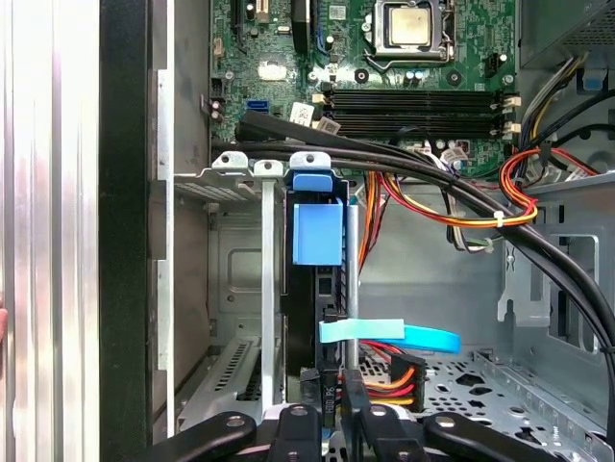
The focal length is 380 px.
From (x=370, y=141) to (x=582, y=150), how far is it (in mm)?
182

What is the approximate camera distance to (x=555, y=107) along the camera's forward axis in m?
0.309

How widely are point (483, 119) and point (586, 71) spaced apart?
0.341 ft

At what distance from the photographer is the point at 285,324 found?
6.61 inches

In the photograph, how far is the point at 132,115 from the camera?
0.474ft

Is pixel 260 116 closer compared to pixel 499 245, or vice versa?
pixel 260 116

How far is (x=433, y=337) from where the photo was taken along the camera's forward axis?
0.532ft

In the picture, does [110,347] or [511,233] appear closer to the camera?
[110,347]

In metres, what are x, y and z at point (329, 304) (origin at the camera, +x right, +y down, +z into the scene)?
(0.009, 0.030, 0.168)

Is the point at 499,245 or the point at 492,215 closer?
the point at 492,215

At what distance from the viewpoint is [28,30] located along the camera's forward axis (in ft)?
1.033

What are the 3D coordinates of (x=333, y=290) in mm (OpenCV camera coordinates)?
(11, 24, 168)

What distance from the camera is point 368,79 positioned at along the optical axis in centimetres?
30.2

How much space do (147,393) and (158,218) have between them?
0.068 metres

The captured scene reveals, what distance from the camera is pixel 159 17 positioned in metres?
0.149

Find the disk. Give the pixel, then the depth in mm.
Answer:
[316, 231], 163 mm

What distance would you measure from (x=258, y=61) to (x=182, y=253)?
0.167 meters

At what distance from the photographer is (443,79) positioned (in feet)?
0.997
